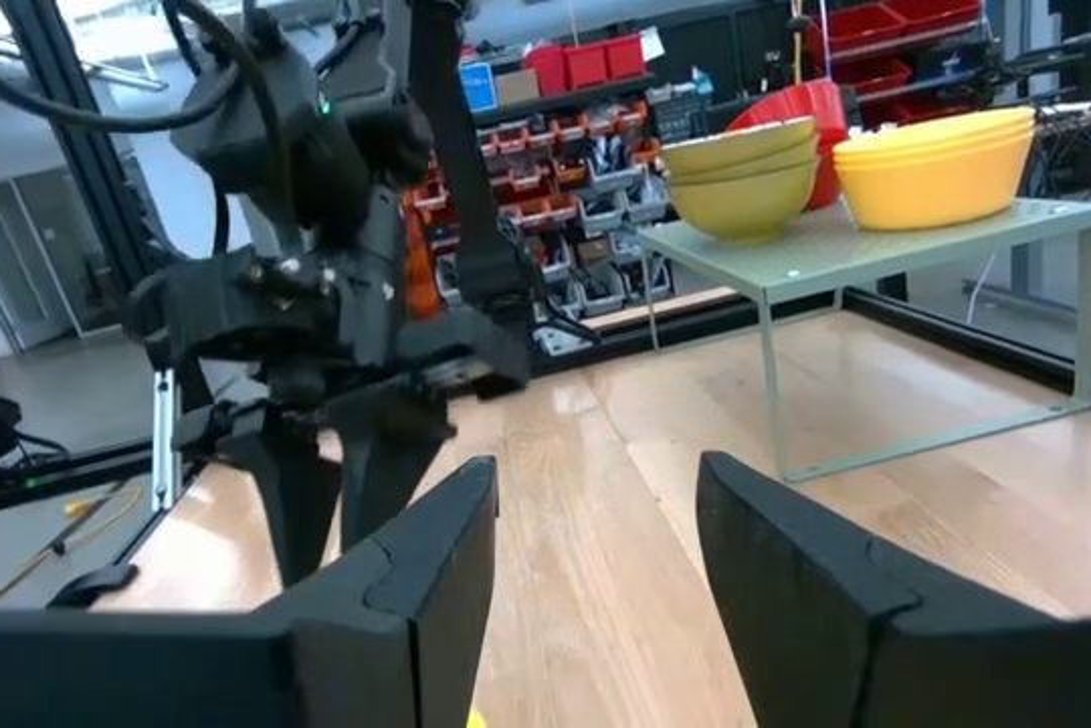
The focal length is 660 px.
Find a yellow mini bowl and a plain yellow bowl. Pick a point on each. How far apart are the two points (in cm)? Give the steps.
Yellow mini bowl: at (801, 152), depth ≈ 46.0 cm
Plain yellow bowl: at (742, 209), depth ≈ 47.9 cm
Difference across the image ≈ 5.1 cm
Depth difference = 47.9 − 46.0 = 1.9 cm
Total distance = √(difference across the image² + depth difference²) = √(5.1² + 1.9²) = 5.4 cm
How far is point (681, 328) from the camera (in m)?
0.74
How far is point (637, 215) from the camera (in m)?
2.21
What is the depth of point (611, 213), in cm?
225.0
